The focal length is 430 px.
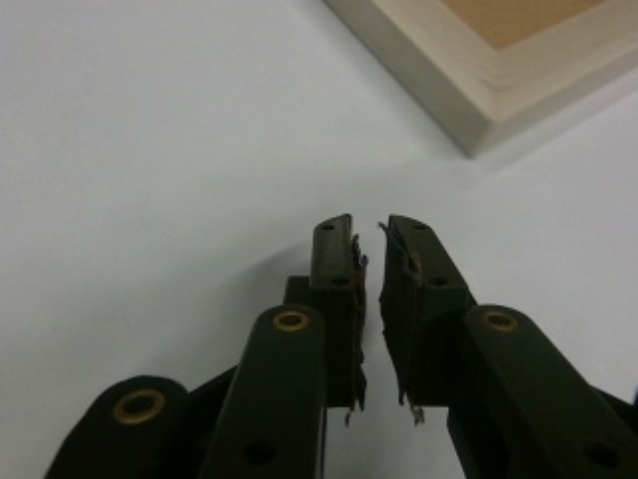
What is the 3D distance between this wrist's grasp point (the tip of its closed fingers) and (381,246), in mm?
21

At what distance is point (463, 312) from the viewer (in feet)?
0.243

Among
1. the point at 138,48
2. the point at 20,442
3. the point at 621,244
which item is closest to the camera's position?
the point at 20,442

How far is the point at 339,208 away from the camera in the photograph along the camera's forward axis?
13.8 centimetres

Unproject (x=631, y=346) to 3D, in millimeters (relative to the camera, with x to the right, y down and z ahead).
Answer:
(90, 31, 122)

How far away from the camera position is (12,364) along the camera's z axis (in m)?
0.112

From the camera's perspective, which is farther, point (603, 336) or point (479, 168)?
point (479, 168)

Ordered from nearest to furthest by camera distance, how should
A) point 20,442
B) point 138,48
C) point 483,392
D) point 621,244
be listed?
point 483,392
point 20,442
point 621,244
point 138,48

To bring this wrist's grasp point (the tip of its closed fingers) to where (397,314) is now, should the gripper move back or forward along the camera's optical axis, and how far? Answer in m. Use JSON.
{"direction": "back", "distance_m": 0.029}

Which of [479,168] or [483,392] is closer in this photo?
[483,392]

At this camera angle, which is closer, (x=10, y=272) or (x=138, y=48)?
(x=10, y=272)

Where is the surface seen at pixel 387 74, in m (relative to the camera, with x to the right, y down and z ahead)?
(0.026, -0.063, 0.165)

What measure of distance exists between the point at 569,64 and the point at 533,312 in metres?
0.109

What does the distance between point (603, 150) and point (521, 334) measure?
0.123m

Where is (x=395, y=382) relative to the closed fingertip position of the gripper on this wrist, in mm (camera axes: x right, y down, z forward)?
(8, 30, 2)

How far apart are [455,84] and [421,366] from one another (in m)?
0.112

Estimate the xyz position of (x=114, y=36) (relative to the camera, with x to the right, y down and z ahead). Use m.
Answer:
(-0.078, -0.077, 0.166)

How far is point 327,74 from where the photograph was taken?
0.163 m

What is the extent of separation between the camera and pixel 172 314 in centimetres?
12.0

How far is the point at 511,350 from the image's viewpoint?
6.3 centimetres

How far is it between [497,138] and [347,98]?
0.055 metres

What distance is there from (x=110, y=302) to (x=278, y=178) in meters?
0.062

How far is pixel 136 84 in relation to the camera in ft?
0.513

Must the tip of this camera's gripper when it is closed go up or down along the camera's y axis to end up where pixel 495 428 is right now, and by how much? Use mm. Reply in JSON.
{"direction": "down", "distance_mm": 19}

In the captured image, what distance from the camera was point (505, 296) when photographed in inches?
5.00

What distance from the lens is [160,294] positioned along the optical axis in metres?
0.122

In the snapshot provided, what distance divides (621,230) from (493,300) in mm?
54
